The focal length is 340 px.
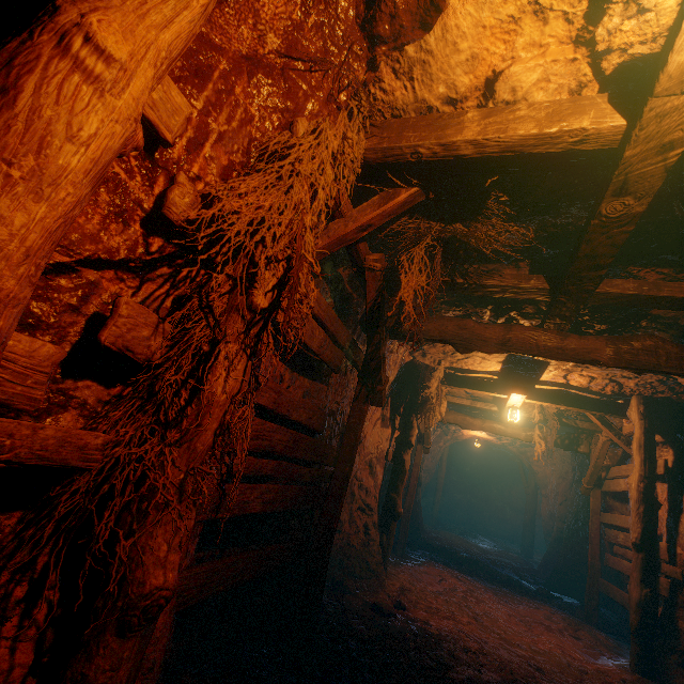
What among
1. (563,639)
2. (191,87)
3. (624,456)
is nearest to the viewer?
(191,87)

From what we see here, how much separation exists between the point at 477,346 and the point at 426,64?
9.83 feet

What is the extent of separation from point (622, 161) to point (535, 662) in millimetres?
6417

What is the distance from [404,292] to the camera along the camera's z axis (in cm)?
302

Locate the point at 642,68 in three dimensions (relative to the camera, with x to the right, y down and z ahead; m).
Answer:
(1.77, -1.61, 2.01)

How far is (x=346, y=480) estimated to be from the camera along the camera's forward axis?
13.0 feet

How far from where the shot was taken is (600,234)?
2.61 m

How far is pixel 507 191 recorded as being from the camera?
9.53 ft

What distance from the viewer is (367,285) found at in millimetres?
3631

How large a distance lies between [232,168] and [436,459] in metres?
17.9

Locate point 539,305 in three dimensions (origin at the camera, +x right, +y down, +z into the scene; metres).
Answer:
(2.50, -0.47, 4.34)

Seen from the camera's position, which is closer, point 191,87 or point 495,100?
point 191,87

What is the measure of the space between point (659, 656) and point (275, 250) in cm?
786

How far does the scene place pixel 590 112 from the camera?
203cm

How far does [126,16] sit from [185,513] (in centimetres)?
193

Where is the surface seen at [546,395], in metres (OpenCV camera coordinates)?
(4.29, 1.13, 7.16)

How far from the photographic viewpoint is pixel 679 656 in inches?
192

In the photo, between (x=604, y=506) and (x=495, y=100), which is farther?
(x=604, y=506)

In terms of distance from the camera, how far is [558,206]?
9.73ft

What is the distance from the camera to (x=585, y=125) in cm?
200

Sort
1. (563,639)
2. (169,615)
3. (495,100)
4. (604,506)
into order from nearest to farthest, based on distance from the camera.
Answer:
(169,615), (495,100), (563,639), (604,506)

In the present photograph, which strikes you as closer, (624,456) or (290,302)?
(290,302)

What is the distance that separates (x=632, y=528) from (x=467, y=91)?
717 cm
